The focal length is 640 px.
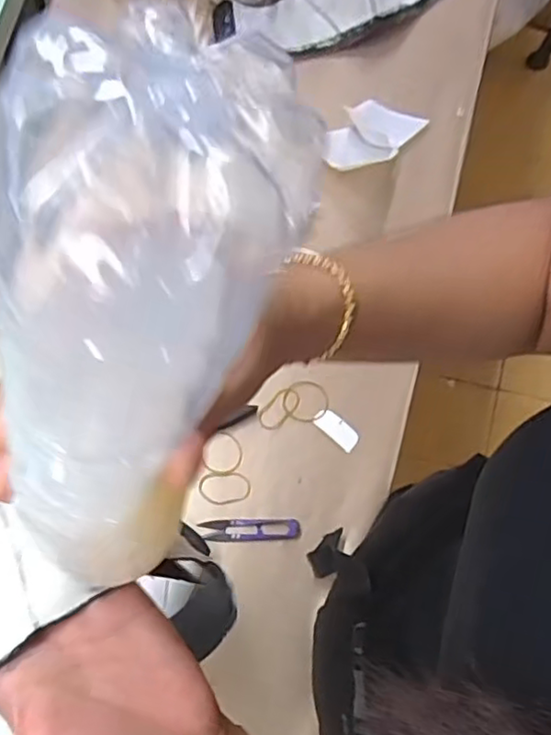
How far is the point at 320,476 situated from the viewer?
2.240 ft

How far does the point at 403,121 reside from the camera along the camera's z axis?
2.806 feet

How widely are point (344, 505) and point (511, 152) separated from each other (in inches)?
55.27

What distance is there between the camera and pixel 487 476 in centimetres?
29.0

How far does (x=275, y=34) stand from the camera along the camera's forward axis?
896 mm

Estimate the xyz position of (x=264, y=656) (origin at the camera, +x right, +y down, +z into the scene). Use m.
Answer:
(-0.010, 0.287, 0.594)

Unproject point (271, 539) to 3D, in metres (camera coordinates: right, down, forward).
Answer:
(-0.006, 0.179, 0.638)

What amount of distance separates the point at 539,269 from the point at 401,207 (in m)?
0.531

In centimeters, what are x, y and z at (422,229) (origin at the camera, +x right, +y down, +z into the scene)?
(6.9, -6.1, 36.8)

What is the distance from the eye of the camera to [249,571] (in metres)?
0.625

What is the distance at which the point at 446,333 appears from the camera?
348 mm

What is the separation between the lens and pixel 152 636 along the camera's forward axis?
9.59 inches

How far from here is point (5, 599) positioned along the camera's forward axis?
0.758 feet

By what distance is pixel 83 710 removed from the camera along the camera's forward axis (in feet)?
0.702
